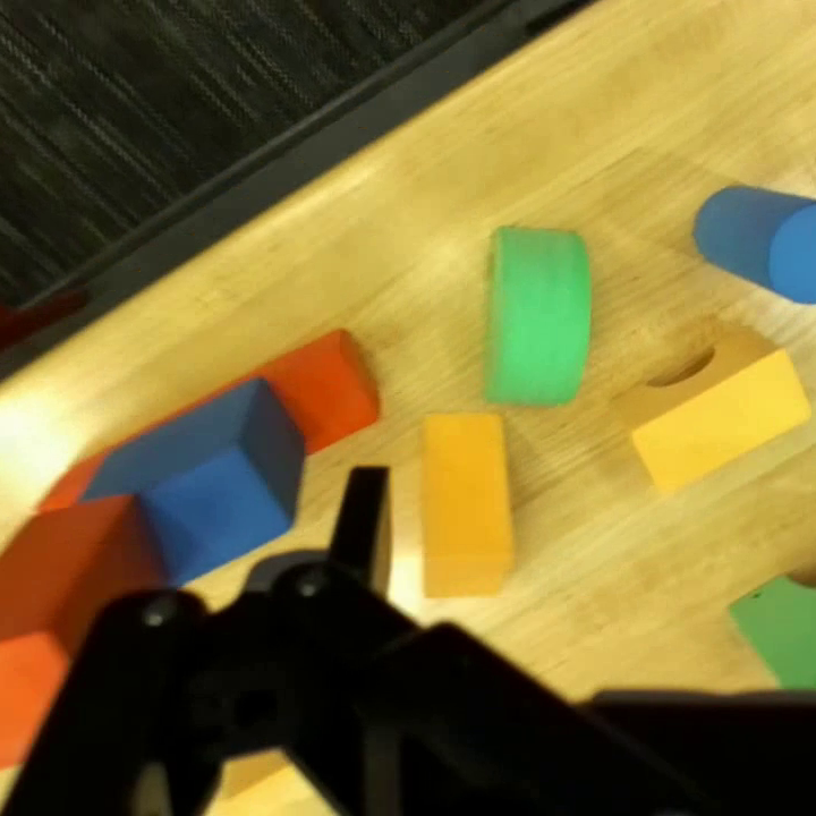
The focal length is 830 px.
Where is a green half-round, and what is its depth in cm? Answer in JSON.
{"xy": [537, 317], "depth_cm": 34.1}
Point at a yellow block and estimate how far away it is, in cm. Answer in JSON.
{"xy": [467, 498], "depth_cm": 37.4}
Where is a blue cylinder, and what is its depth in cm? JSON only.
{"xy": [813, 249], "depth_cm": 30.1}
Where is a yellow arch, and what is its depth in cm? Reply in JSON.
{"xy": [721, 421], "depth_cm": 36.7}
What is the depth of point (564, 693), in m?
0.461
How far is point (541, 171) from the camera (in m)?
0.359
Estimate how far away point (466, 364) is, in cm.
38.7
